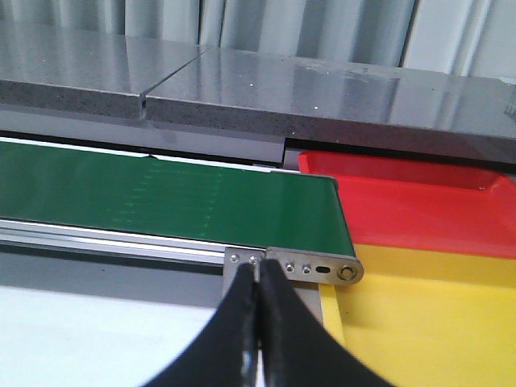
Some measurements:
Prompt: wrist cam: the yellow plastic tray at 429,316 above or below the jaws' center line, how far
[m] Tell me briefly.
Response: Estimate: 0.170 meters down.

Prompt: How far off is the yellow plastic tray at 429,316 from whoever took this picture, in m? Tell me briefly.
Response: The depth is 0.366 meters.

Prompt: In order to align with the yellow plastic tray at 429,316, should the arm translate left or right? Tell me briefly.
Response: right

